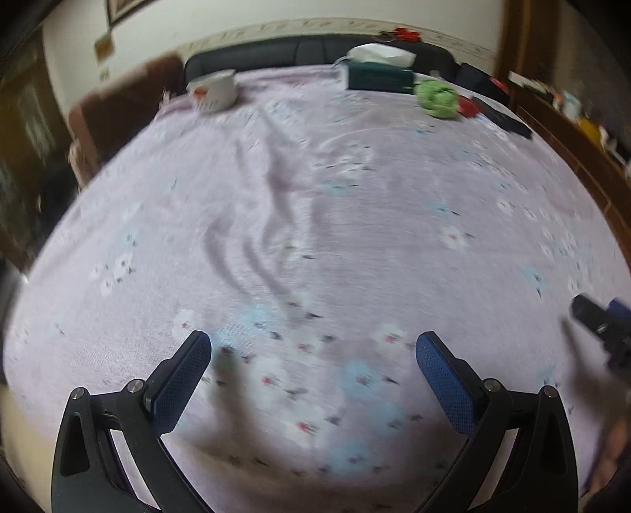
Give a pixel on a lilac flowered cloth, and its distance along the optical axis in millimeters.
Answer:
(315, 221), 166 millimeters

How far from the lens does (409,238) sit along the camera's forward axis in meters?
0.156

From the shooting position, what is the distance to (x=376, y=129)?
26.0 centimetres

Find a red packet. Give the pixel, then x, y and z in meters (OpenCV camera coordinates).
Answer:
[467,106], at (0.299, -0.306, 0.330)

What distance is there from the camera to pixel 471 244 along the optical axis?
0.153m

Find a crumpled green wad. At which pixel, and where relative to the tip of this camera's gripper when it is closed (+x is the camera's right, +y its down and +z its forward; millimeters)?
(437, 97), offset (199, -301, 156)

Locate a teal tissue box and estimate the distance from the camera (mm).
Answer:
(379,75), 347 mm

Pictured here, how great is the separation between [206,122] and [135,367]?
34.4cm

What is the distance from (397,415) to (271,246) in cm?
12.3

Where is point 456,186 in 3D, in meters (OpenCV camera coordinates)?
(0.135, -0.073, 0.194)

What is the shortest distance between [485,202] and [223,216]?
0.757 ft

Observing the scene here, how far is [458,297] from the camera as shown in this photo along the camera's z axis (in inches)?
5.09

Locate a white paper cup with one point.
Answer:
(212,92)

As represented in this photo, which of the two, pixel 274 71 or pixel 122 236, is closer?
pixel 122 236

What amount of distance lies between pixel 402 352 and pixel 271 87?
0.482m

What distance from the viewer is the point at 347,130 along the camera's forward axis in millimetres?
254

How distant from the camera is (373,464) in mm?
80

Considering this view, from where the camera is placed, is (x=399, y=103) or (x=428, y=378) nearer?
(x=428, y=378)

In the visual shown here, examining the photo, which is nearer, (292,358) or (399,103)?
(292,358)

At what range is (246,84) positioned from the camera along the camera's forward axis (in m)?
0.372

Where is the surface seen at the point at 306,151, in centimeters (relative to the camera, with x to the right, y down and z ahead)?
(-0.8, -11.2, 22.5)

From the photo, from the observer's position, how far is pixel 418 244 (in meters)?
0.153
